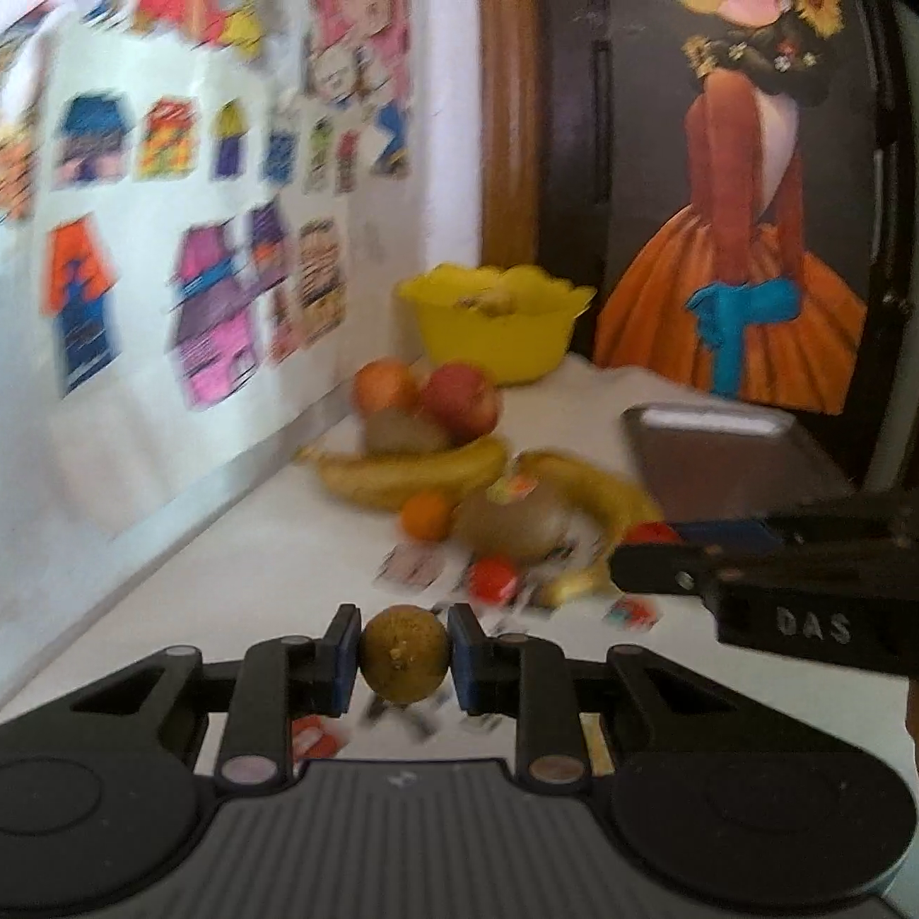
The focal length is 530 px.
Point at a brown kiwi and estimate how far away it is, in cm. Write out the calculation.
Pixel: (519, 518)
Edges: (458, 507), (567, 527)
Size in the image = √((567 - 458)² + (527 - 507)²) = 111 px
True size ≈ 6.3 cm
Distance from the camera = focal length × true size / size in the image = 530 × 6.3 / 111 = 30.1 cm
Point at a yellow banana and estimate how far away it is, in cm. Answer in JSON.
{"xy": [382, 483], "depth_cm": 34.1}
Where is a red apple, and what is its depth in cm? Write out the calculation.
Pixel: (461, 396)
Edges: (433, 371), (494, 428)
Size in the image = √((494 - 433)² + (428 - 371)²) = 83 px
True size ≈ 6.9 cm
Distance from the camera = focal length × true size / size in the image = 530 × 6.9 / 83 = 44.1 cm
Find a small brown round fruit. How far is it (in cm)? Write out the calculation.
Pixel: (406, 649)
Edges: (404, 604), (404, 705)
Size in the image = 705 - 604 = 101 px
True size ≈ 2.5 cm
Distance from the camera = focal length × true size / size in the image = 530 × 2.5 / 101 = 13.1 cm
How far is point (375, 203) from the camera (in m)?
0.49
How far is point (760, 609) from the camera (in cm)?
10.0
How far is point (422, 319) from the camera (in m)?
0.56
